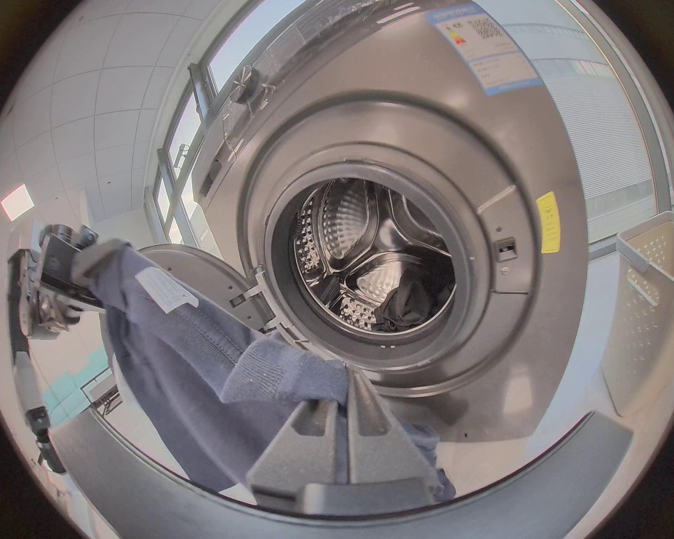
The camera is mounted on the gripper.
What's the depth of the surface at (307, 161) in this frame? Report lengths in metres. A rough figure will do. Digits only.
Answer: 0.20
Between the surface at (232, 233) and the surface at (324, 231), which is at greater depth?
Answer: surface at (324, 231)
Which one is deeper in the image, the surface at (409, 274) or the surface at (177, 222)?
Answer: surface at (177, 222)
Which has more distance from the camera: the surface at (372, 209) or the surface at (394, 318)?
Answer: surface at (372, 209)
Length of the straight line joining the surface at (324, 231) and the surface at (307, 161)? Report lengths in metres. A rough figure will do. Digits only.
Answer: 0.39
